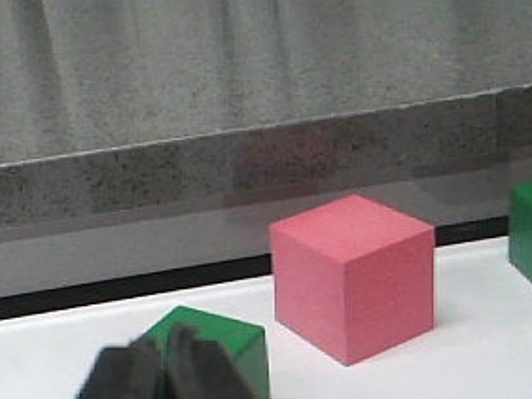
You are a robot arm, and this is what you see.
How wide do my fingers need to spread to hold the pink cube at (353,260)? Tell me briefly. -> The pink cube at (353,260) has a width of 0.081 metres.
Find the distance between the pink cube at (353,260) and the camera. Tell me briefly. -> The pink cube at (353,260) appears at a camera distance of 0.449 metres.
